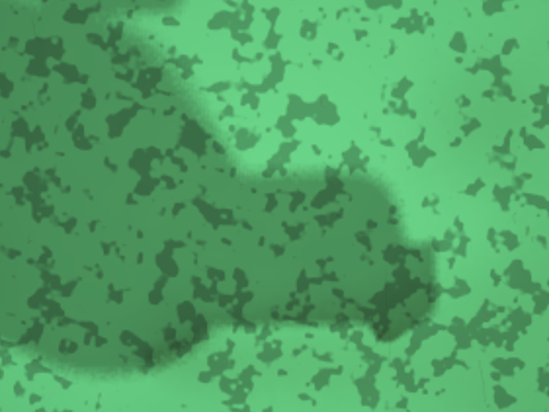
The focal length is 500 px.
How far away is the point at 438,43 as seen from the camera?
0.597ft

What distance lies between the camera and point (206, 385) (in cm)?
19.1

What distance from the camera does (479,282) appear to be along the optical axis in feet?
0.629

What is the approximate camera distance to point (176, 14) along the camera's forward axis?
0.176 metres

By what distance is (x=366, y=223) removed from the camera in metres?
0.187

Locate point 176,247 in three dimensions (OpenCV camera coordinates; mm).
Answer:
(-37, 15, 185)

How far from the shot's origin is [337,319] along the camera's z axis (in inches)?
7.50

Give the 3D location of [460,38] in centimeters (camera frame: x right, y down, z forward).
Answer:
(6.7, -6.1, 18.2)

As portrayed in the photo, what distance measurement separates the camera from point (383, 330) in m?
0.192

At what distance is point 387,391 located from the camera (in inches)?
7.65

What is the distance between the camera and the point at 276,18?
17.8 cm
